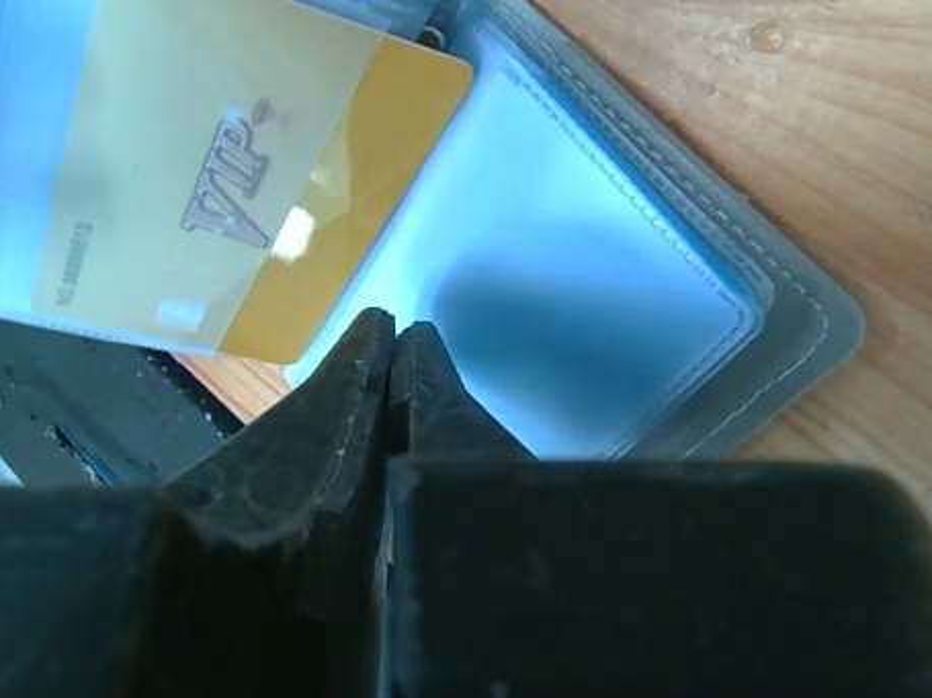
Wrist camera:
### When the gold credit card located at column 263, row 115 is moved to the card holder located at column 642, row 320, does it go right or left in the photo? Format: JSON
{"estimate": "right"}

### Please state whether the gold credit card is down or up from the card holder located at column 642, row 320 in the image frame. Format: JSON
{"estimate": "up"}

